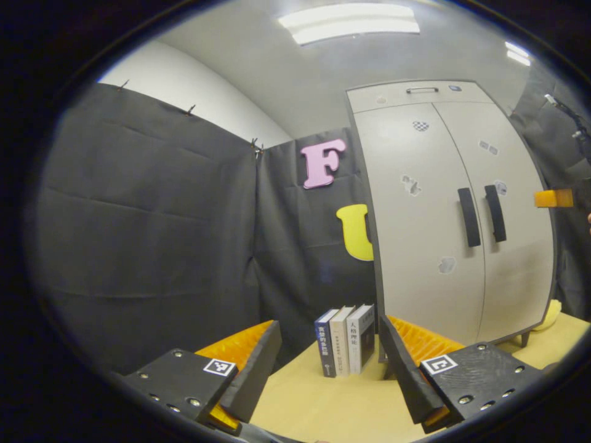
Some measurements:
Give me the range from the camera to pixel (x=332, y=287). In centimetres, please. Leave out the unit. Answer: 103.0
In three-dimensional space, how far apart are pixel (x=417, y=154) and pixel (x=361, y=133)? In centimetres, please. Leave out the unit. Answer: 18.1
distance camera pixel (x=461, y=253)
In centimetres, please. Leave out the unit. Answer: 32.6
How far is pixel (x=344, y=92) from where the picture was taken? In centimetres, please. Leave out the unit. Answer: 56.5
